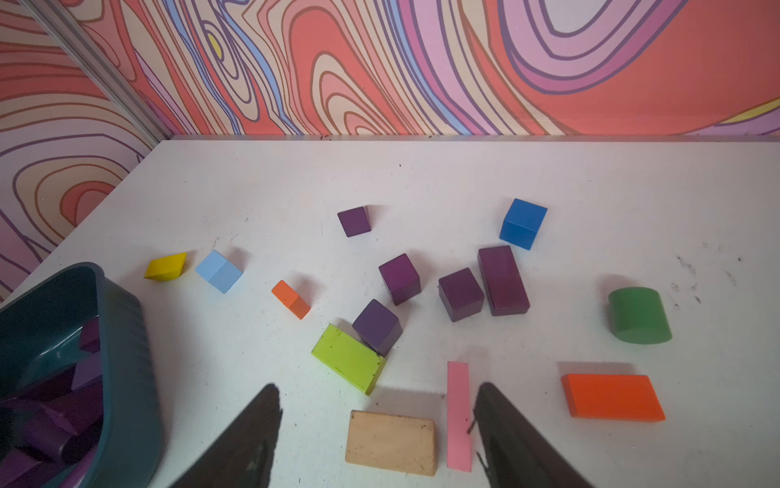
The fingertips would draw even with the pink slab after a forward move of 6cm.
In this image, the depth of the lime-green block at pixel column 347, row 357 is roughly 24cm.
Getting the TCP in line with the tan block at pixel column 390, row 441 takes 1cm to the right and 11cm down.
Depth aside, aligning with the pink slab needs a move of 6cm to the right and 10cm down.
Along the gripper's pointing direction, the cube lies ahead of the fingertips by 12cm.
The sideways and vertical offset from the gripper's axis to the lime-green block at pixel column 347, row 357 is 3cm to the left and 10cm down.
